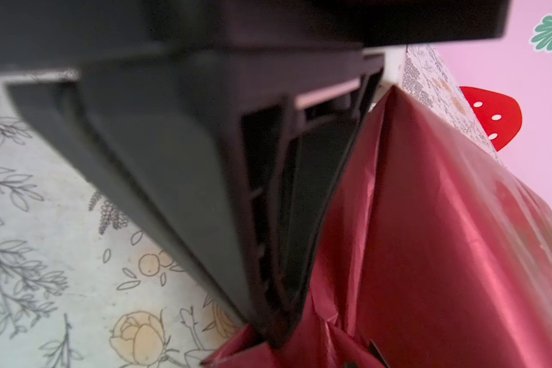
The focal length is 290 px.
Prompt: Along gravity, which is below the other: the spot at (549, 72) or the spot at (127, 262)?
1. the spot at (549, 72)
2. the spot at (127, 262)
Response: 2

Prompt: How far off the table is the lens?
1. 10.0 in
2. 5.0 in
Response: 2

